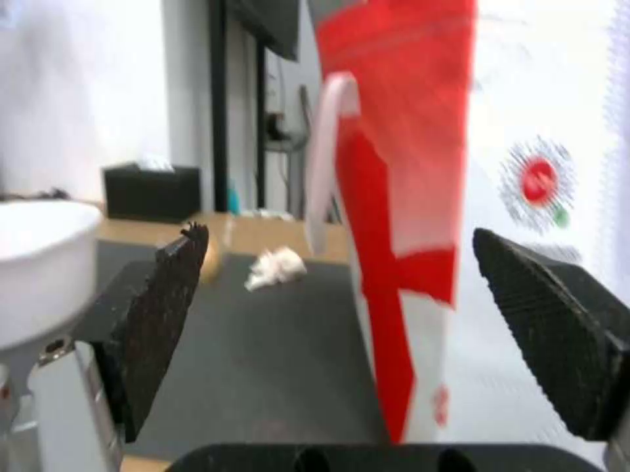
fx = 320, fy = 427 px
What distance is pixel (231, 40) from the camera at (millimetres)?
1262
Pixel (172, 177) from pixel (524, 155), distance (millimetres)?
752
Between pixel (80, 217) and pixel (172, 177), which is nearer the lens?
pixel (80, 217)
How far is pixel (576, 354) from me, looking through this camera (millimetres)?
77
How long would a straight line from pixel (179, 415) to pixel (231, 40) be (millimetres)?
1200
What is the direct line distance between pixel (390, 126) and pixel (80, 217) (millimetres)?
518
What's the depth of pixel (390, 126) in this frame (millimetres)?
234
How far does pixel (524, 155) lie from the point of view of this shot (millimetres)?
202
